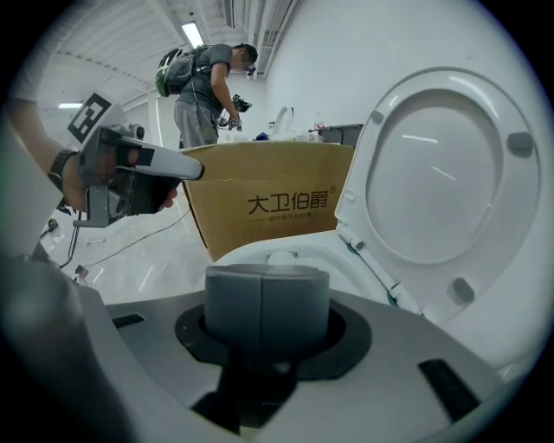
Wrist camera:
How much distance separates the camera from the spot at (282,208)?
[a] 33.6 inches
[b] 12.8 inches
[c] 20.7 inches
[c] 20.7 inches
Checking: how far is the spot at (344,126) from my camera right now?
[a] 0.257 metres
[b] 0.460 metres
[b] 0.460 metres
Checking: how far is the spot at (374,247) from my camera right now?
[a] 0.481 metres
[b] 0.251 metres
[b] 0.251 metres
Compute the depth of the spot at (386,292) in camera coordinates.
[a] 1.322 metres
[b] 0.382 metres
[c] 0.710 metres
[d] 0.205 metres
[d] 0.205 metres
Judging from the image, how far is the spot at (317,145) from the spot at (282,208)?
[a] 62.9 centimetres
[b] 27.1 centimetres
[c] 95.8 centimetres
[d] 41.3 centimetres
[b] 27.1 centimetres
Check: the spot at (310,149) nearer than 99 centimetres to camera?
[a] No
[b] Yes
[b] Yes
